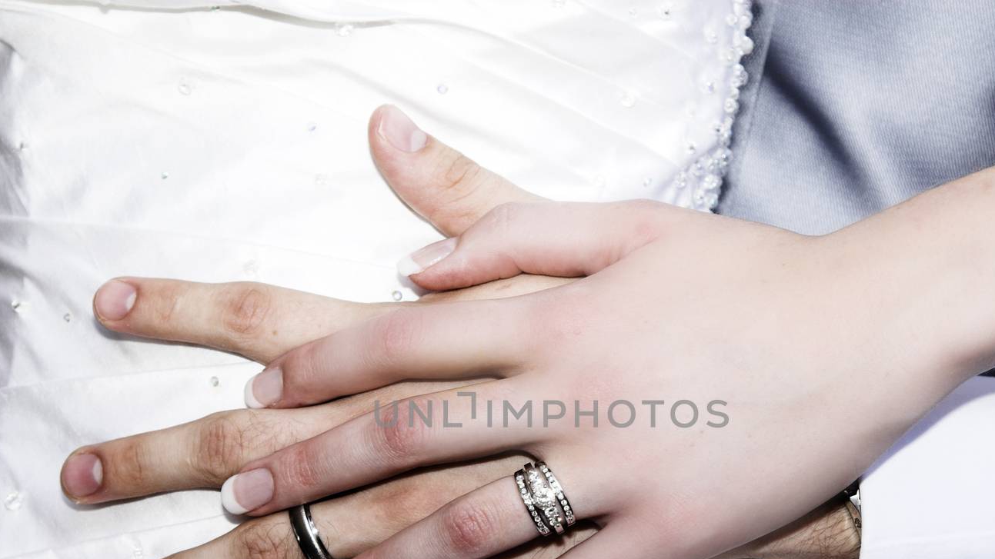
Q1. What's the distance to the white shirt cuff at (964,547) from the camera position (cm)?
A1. 29.8 centimeters

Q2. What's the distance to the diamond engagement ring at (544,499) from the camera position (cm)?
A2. 28.0 centimeters

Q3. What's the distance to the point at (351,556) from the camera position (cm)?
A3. 30.1 centimeters

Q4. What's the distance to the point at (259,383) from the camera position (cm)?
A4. 29.8 centimeters

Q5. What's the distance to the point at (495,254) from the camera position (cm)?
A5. 29.7 centimeters

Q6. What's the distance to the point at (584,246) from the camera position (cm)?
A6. 29.3 centimeters

